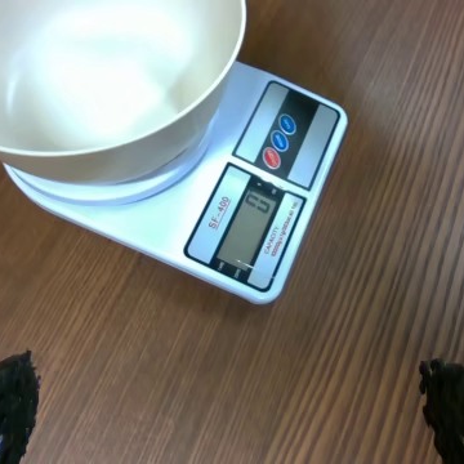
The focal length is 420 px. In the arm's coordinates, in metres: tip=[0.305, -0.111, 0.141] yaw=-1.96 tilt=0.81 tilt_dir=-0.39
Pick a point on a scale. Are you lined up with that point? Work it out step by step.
Scale: pixel (215, 214)
Where the gripper would land if it went straight down: (238, 385)
Offset right in the image ~ -0.015 m
Offset up in the image ~ 0.098 m
Image right, in the arm's axes = (cos(yaw), sin(yaw)) = (cos(-1.96), sin(-1.96)) = (-0.379, -0.925)
Image up, in the arm's axes = (-sin(yaw), cos(yaw)) = (0.925, -0.379)
Move = offset right * image right + offset up * image up = -0.015 * (-0.379, -0.925) + 0.098 * (0.925, -0.379) = (0.096, -0.023) m
Goal = tip + move = (0.305, -0.111) + (0.096, -0.023) = (0.401, -0.134) m
Length of the move = sqrt(0.096**2 + (-0.023)**2) = 0.099 m
Lined up (within 0.02 m)? 0.099 >= 0.02, so no
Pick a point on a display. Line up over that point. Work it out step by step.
Display: pixel (244, 237)
Where the gripper would land if it went straight down: (238, 385)
Offset right in the image ~ 0.002 m
Offset up in the image ~ 0.084 m
Image right, in the arm's axes = (cos(yaw), sin(yaw)) = (cos(-1.96), sin(-1.96)) = (-0.379, -0.925)
Image up, in the arm's axes = (-sin(yaw), cos(yaw)) = (0.925, -0.379)
Move = offset right * image right + offset up * image up = 0.002 * (-0.379, -0.925) + 0.084 * (0.925, -0.379) = (0.077, -0.034) m
Goal = tip + move = (0.305, -0.111) + (0.077, -0.034) = (0.382, -0.145) m
Length of the move = sqrt(0.077**2 + (-0.034)**2) = 0.084 m
Lined up before the move (within 0.02 m)? 0.084 >= 0.02, so no
